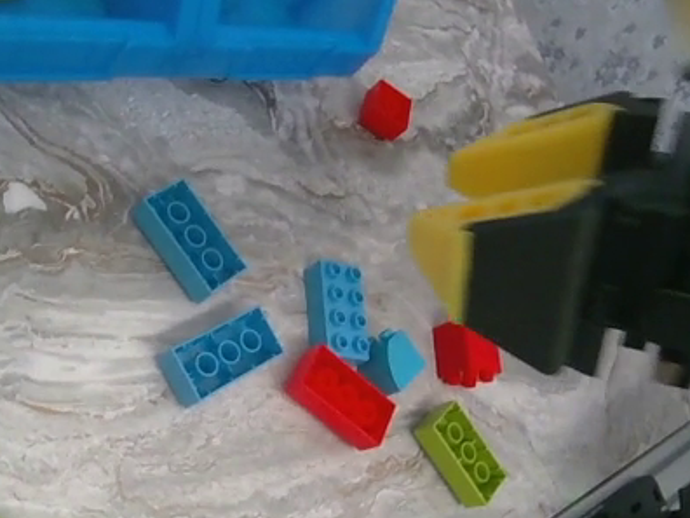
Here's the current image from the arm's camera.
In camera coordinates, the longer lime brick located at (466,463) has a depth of 44 centimeters.
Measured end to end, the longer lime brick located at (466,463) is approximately 7 centimeters.
